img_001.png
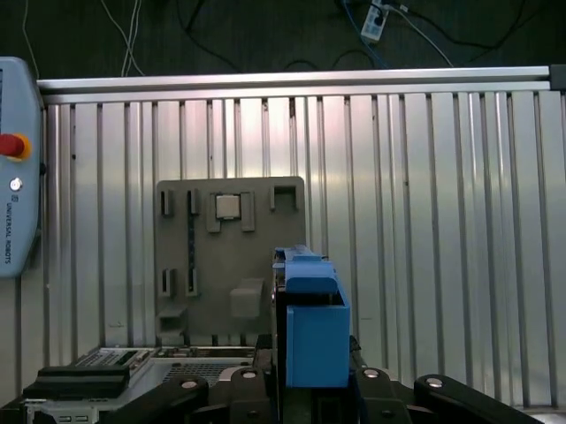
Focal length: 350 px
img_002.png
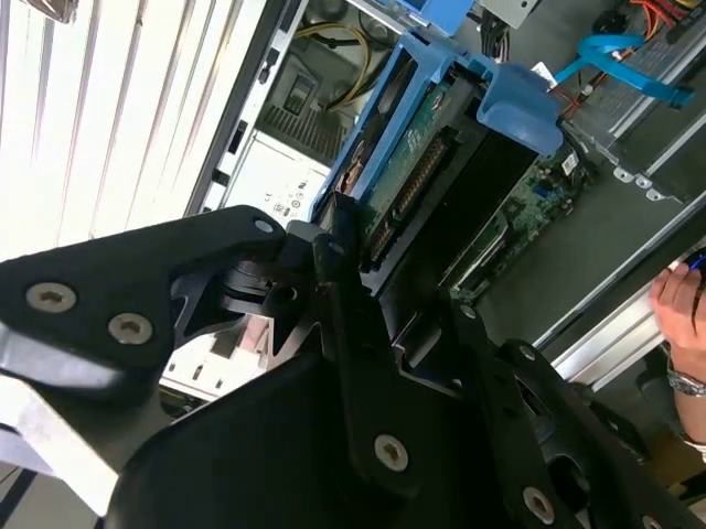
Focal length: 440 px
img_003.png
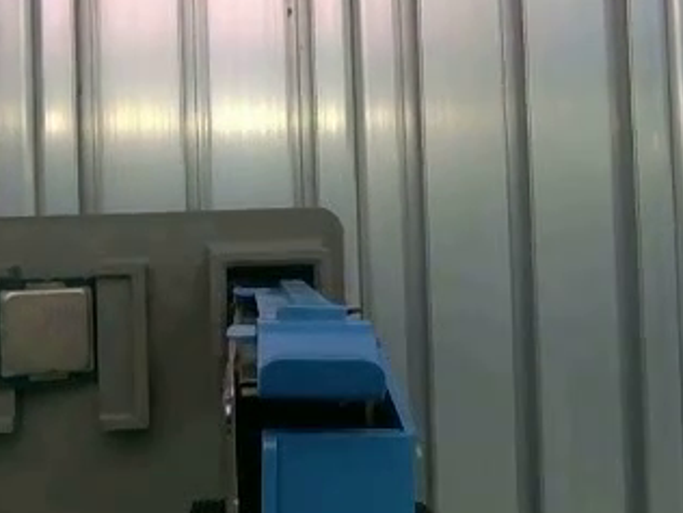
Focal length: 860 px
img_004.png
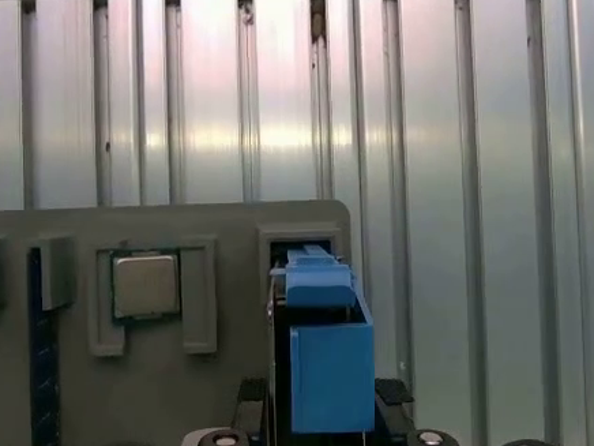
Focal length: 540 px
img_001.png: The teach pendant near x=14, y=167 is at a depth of 0.462 meters.
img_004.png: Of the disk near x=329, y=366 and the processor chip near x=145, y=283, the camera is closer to the disk.
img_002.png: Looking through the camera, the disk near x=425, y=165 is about 0.111 meters away.
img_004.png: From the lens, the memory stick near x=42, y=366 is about 0.267 meters away.
